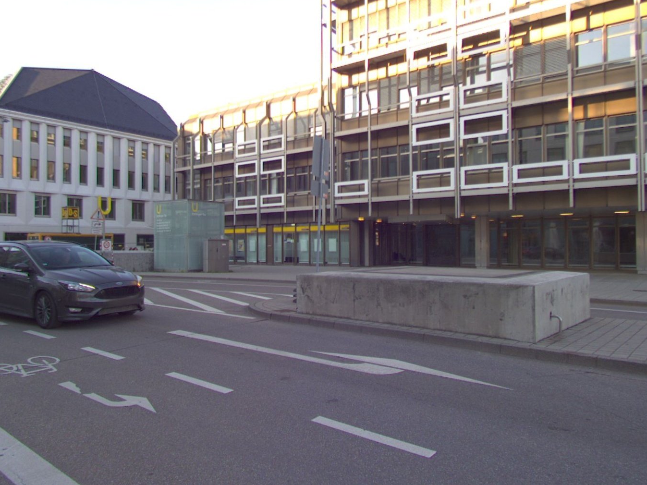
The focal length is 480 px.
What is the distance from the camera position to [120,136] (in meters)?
47.7

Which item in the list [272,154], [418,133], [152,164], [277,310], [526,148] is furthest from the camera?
[152,164]

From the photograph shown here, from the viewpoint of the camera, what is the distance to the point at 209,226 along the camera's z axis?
28035 mm

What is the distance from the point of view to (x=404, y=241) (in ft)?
127

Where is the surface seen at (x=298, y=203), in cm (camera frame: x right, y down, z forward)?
(-185, -274, 3483)

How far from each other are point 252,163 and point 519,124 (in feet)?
61.9

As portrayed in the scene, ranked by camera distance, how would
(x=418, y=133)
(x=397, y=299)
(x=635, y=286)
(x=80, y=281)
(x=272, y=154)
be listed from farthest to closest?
(x=272, y=154)
(x=418, y=133)
(x=635, y=286)
(x=80, y=281)
(x=397, y=299)

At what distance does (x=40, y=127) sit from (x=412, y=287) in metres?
45.1

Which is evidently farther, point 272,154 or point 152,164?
point 152,164

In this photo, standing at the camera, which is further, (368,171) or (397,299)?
(368,171)

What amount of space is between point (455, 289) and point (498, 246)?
1041 inches

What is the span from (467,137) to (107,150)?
36.5 metres

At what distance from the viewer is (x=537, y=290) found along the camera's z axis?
6.13 m

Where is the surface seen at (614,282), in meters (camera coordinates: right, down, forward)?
(12.20, 1.61, 21.34)

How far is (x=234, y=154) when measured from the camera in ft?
121

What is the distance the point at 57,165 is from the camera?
140 ft

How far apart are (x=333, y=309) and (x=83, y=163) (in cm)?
4449

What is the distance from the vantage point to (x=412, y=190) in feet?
86.0

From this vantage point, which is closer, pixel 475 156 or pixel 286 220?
pixel 475 156

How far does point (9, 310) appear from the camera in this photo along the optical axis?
8171 millimetres

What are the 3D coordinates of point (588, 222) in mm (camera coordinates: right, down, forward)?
(17593, -1326, 33610)

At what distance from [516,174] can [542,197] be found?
5.71ft

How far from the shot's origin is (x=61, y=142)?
43.0 metres
